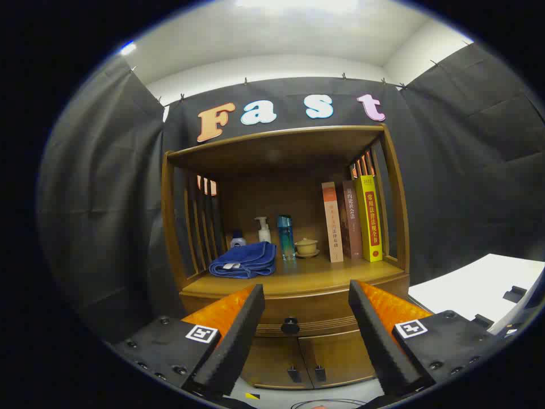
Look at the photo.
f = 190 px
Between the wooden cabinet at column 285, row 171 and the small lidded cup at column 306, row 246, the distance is 34.9 cm.
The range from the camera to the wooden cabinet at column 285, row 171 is 73.9 cm.
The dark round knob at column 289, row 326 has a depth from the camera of 30.3 cm.
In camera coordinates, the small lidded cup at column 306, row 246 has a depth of 63.7 cm.
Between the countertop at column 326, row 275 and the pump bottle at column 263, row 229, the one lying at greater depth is the pump bottle.
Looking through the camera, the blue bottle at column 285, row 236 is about 67.8 cm away.
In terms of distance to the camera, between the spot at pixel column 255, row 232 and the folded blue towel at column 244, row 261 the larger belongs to the spot at pixel column 255, row 232.
